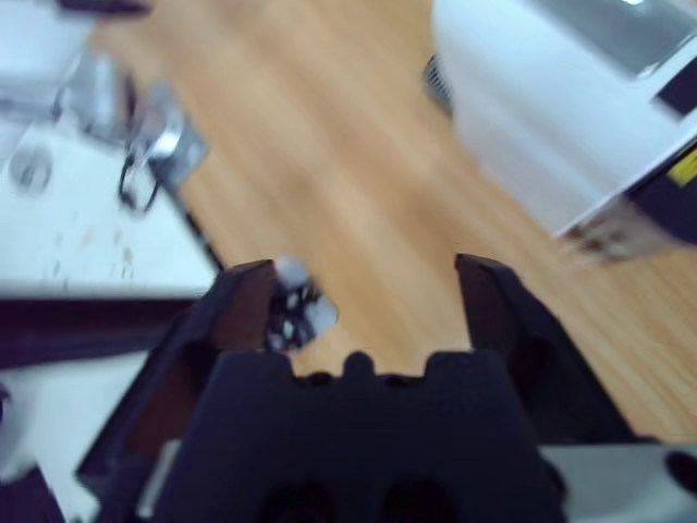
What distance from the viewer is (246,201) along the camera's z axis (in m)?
0.512

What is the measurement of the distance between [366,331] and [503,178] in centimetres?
25.2

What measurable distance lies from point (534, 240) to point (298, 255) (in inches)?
12.19

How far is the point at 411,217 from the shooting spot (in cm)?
42.7

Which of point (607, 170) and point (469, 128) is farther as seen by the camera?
point (469, 128)

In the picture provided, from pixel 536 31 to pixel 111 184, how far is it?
2.368 feet

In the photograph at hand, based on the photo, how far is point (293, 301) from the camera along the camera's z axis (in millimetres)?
433

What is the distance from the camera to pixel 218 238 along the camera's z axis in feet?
1.726

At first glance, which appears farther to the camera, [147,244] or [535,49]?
[147,244]

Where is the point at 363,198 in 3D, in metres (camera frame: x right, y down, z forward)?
(0.008, -0.108, 0.449)

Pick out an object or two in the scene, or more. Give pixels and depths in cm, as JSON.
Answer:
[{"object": "blurred white machine", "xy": [555, 121], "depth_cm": 21.9}]

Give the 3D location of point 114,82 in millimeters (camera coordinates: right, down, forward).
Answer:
(-347, -278, 453)

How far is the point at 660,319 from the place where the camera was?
0.336 meters

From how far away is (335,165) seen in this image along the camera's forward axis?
46.6 cm

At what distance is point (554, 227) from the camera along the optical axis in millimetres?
343

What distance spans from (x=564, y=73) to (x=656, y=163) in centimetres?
7.5

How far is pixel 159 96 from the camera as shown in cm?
56.9

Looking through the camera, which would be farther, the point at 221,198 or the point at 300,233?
the point at 221,198
